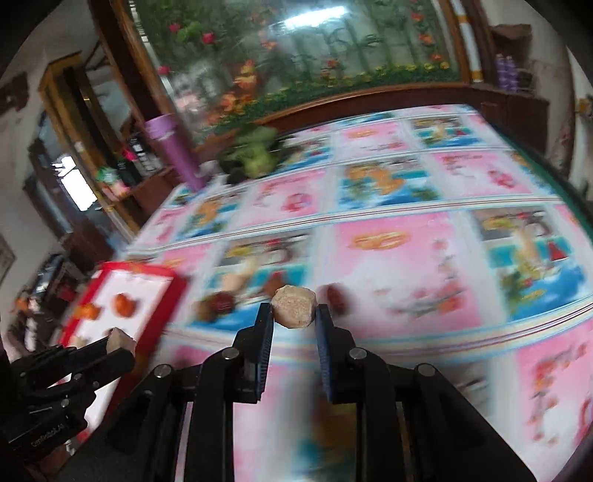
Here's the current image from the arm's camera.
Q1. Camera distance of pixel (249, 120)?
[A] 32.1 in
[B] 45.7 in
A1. B

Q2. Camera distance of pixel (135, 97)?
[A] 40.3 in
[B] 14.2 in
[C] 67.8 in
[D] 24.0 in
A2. A

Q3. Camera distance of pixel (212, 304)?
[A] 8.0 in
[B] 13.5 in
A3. A

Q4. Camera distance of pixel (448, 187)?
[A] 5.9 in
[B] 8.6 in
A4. B

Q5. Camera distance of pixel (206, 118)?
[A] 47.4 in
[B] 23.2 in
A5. A

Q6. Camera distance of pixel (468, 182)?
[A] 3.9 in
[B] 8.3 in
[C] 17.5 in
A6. B

